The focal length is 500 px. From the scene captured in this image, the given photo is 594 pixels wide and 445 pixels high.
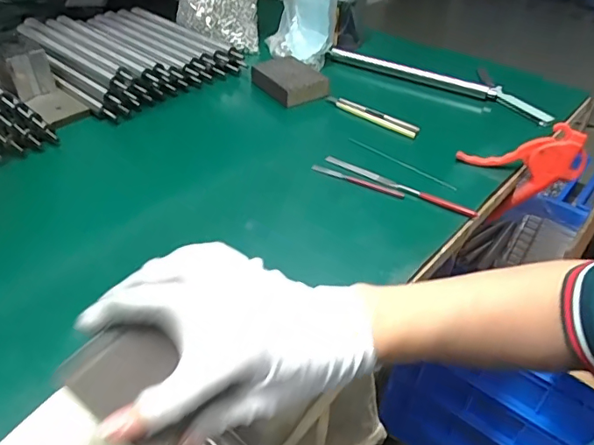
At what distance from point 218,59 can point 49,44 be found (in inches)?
8.96

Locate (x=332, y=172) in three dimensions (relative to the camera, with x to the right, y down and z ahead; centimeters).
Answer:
(3.9, -5.6, 55.1)

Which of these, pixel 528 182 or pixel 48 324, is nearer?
pixel 48 324

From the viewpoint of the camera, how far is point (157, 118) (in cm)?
64.9

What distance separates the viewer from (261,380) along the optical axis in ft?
0.878

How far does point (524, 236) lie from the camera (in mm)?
853

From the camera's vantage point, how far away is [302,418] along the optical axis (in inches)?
12.97

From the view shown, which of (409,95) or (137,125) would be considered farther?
(409,95)

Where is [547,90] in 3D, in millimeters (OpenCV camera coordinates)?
(389, -205, 773)

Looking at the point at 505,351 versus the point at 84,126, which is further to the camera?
the point at 84,126

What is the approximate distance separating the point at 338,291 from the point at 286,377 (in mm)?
78

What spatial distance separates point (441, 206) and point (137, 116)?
1.313ft

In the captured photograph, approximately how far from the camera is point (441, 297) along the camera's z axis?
33.5 centimetres

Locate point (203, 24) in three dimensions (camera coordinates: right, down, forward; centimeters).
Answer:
(-14.6, -31.1, 77.7)

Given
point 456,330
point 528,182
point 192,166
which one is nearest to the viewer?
point 456,330

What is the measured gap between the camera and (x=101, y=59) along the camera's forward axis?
661mm

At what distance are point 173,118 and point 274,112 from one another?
13.6cm

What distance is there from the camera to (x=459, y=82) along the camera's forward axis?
2.337 ft

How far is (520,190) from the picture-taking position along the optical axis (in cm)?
56.1

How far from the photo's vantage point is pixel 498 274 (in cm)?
36.9

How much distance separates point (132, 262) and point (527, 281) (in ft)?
1.096

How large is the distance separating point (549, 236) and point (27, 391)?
804 mm

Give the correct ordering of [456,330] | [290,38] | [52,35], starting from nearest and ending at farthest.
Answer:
[456,330]
[52,35]
[290,38]
